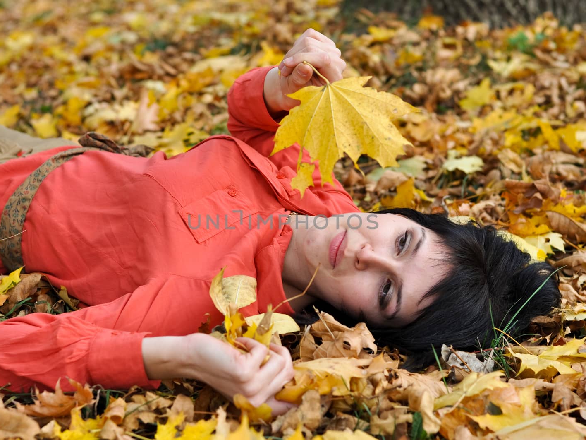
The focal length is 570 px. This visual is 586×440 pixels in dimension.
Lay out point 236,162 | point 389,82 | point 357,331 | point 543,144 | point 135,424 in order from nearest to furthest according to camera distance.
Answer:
1. point 135,424
2. point 357,331
3. point 236,162
4. point 543,144
5. point 389,82

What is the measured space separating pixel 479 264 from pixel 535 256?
0.55 metres

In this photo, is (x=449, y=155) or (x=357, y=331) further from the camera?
(x=449, y=155)

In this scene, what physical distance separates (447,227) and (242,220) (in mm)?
809

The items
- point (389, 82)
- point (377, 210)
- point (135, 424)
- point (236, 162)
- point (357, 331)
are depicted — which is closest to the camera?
point (135, 424)

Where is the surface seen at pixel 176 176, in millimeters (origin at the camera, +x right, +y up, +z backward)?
(-450, 169, -2185)

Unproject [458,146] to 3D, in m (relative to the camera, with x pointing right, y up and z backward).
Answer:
(1.02, 0.45, -3.54)

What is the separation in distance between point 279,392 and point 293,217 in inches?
32.8

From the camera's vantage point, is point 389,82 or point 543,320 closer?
point 543,320

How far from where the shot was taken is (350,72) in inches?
163

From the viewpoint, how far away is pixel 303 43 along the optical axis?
2.09 meters

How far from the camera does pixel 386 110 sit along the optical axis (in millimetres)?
1731

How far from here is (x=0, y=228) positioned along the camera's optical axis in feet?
7.74

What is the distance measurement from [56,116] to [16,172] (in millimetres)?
1614

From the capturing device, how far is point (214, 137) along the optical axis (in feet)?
7.91

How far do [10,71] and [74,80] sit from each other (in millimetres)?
1055

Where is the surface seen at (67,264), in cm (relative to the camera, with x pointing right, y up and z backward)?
(-90, -18, -224)

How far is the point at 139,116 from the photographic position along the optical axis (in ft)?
12.5

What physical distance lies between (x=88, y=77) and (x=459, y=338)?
3859 mm

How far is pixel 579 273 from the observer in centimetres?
254

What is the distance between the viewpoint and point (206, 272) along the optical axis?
6.55 ft

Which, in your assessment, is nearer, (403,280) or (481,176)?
(403,280)

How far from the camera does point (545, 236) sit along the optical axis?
2679mm
